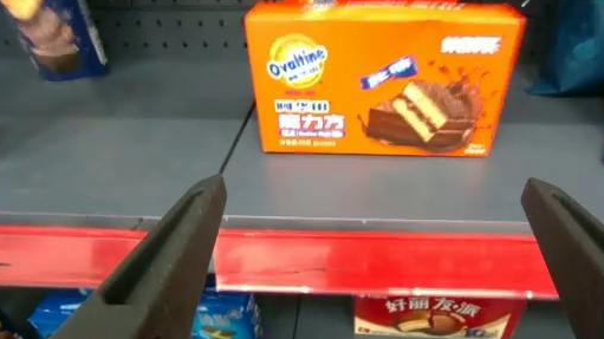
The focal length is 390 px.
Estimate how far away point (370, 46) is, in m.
0.275
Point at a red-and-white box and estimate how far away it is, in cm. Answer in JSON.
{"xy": [481, 319], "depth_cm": 64.8}
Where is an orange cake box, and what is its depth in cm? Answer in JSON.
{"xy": [381, 77], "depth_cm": 28.7}
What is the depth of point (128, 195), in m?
0.281
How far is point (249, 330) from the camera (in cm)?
61.4
